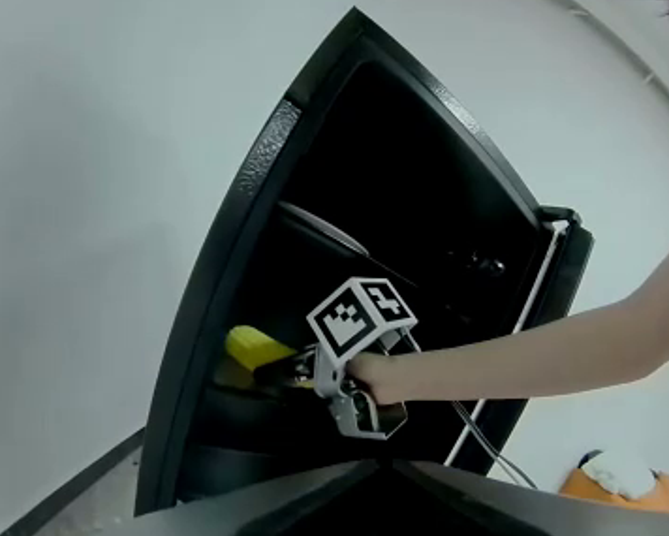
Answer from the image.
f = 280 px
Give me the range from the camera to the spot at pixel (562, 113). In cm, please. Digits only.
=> 94.0
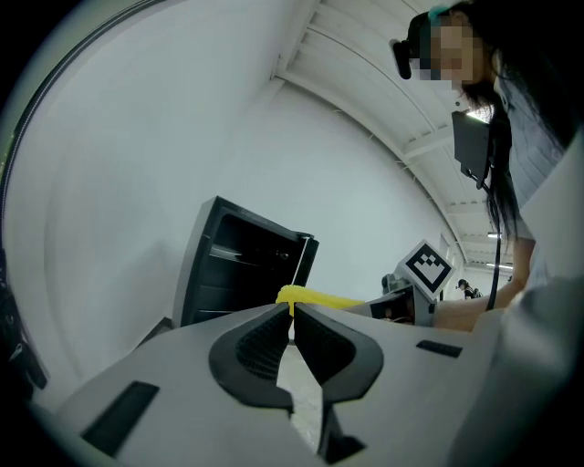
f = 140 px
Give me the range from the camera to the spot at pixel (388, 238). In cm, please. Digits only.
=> 160.1
